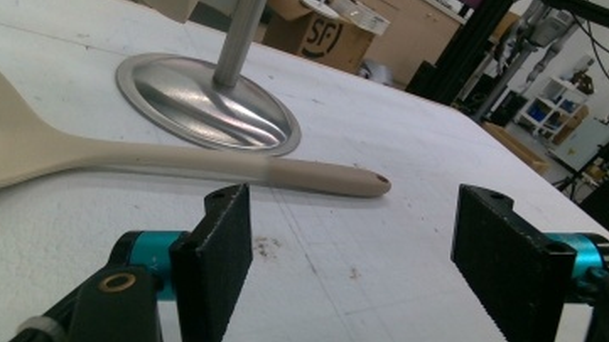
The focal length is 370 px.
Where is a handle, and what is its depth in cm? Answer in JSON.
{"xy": [304, 174], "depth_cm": 24.9}
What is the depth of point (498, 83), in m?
3.401
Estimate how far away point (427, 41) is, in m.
3.283
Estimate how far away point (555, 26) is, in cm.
300.8
